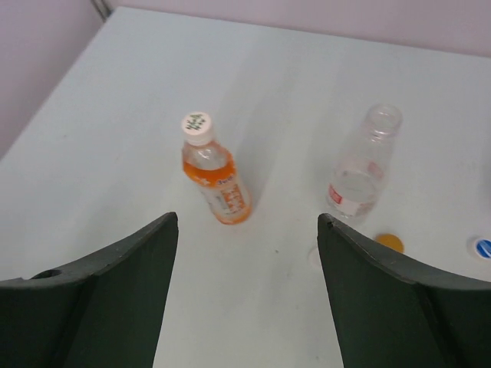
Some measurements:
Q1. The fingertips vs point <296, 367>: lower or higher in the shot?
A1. higher

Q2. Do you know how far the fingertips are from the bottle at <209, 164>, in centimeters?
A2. 17.0

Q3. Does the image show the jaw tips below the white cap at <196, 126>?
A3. yes

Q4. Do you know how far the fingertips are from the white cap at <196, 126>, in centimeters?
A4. 15.8

